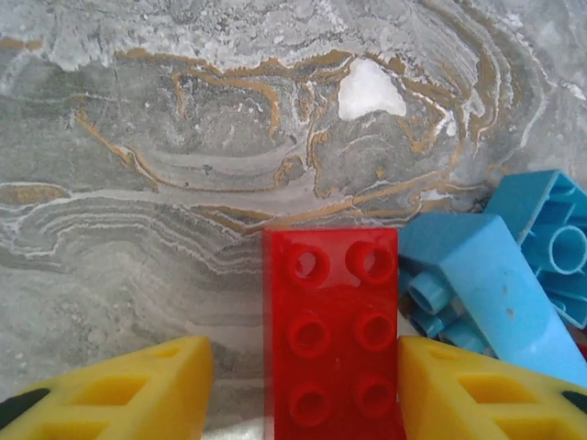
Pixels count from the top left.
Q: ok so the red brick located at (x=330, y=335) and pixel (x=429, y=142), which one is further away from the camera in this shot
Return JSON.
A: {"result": "pixel (x=429, y=142)"}
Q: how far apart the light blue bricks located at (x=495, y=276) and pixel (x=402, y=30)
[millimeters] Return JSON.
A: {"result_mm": 76}
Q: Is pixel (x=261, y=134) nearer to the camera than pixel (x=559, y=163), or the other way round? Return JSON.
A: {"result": "pixel (x=261, y=134)"}
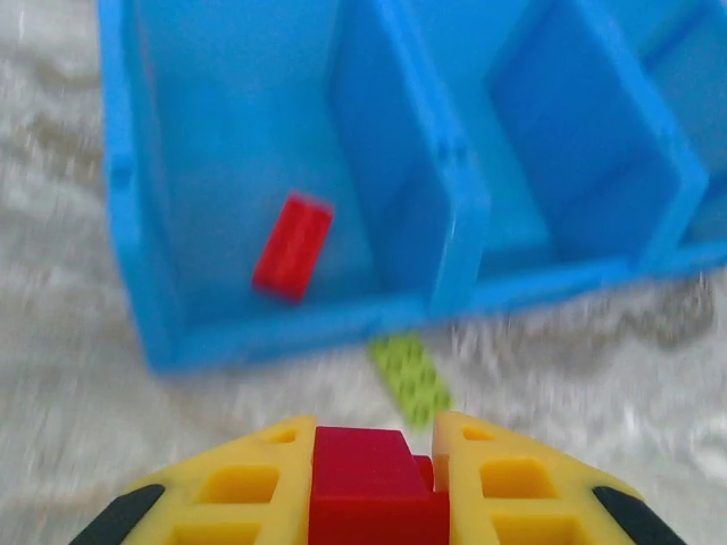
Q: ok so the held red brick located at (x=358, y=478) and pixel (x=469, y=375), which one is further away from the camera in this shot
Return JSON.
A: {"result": "pixel (x=469, y=375)"}
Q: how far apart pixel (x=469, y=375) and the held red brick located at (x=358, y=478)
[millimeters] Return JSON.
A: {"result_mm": 242}
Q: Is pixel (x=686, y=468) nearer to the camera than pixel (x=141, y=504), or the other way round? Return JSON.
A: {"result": "pixel (x=141, y=504)"}
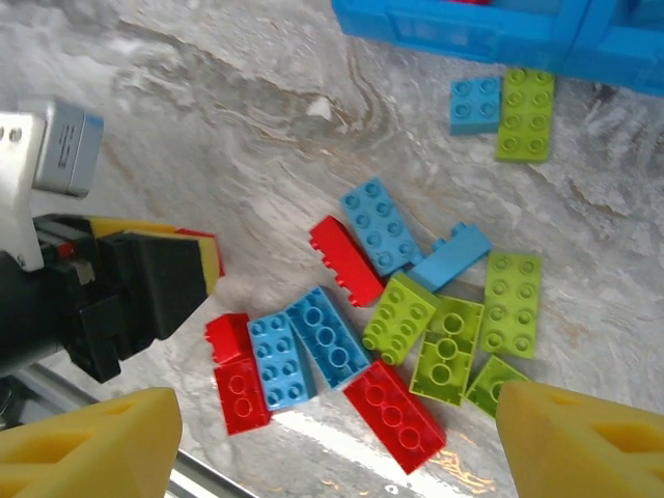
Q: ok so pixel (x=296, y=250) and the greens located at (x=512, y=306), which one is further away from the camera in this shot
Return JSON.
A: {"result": "pixel (x=296, y=250)"}
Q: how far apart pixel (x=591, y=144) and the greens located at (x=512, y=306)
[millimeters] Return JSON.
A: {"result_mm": 119}
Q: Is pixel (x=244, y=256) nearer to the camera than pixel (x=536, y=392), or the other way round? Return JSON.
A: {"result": "pixel (x=536, y=392)"}
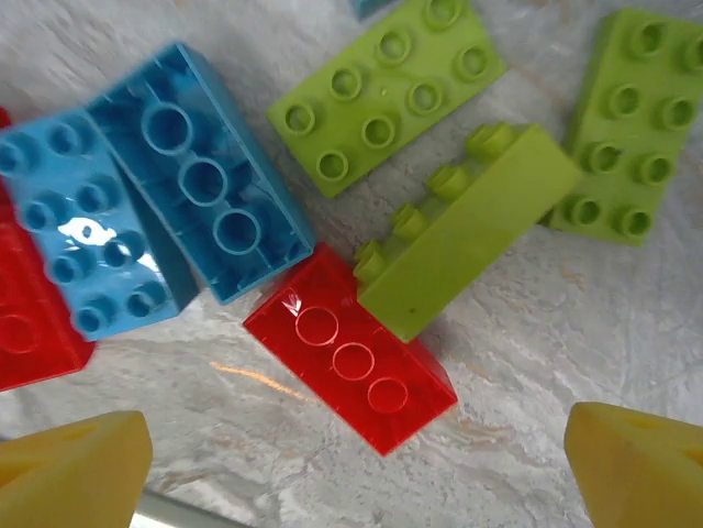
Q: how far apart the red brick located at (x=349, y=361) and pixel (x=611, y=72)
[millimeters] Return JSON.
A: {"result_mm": 113}
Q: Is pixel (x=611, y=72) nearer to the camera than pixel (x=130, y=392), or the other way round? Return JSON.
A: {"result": "pixel (x=611, y=72)"}
